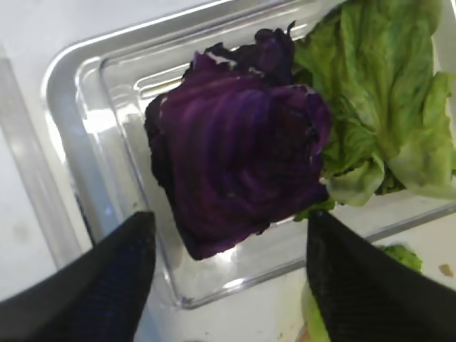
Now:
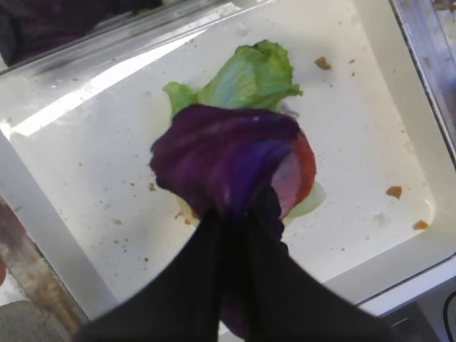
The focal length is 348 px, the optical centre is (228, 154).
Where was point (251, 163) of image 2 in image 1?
moved
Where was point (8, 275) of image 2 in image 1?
out of view
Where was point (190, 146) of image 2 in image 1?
moved
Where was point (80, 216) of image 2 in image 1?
out of view
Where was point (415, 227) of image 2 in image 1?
out of view
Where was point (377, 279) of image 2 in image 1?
out of view
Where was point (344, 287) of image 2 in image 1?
out of view
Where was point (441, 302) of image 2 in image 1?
out of view
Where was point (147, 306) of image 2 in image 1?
on the gripper
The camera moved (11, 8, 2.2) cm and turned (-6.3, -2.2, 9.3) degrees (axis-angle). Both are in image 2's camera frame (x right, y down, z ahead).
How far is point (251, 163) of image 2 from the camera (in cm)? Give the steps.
In image 1: it moved, so can't triangulate
Depth ≈ 11.2 cm
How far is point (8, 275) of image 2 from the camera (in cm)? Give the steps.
In image 1: out of view, so can't triangulate
Depth ≈ 24.5 cm
